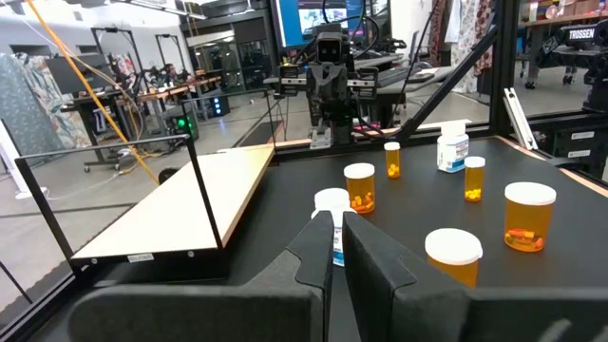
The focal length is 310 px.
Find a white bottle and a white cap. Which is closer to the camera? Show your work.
White bottle: at (452, 142), depth ≈ 53.2 cm
White cap: at (452, 246), depth ≈ 26.3 cm
Comparison: 26.3 < 53.2
Closer to the camera: white cap
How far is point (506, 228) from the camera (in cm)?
35.1
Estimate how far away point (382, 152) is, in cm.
70.0
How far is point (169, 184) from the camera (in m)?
0.580
